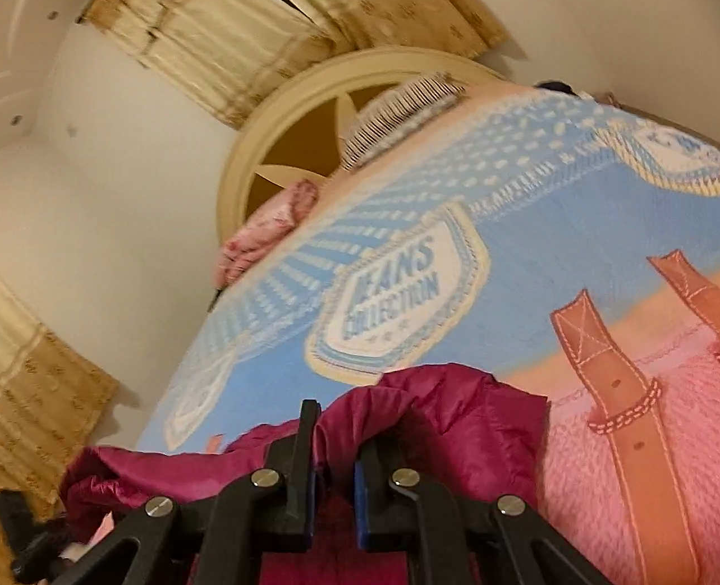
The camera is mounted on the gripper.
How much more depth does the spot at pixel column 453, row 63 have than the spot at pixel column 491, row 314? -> about 0.97m
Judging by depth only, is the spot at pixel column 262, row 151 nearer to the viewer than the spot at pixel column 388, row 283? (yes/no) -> no
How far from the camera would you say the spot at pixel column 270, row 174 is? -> about 1.79m
